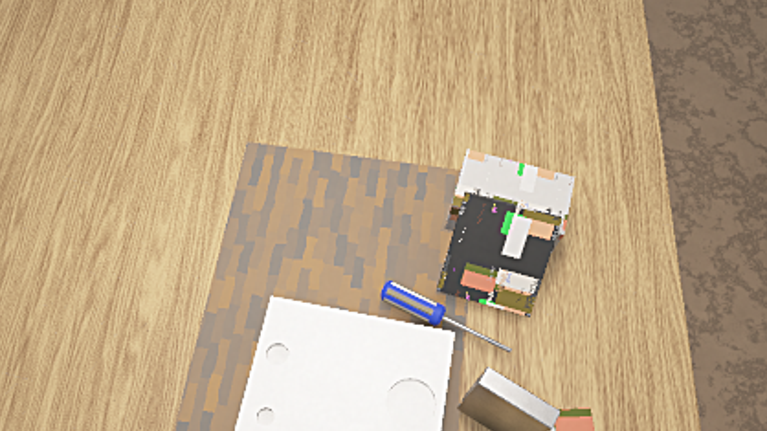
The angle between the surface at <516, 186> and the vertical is 90°.
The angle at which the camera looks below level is 62°.
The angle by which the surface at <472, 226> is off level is 39°.
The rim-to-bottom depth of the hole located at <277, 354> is 0.8 centimetres.
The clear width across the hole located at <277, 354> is 2.1 centimetres.
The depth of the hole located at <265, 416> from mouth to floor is 0.9 centimetres.
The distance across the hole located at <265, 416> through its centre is 1.6 centimetres.
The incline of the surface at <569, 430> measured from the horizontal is 0°.
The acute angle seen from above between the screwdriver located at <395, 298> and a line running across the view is 27°.
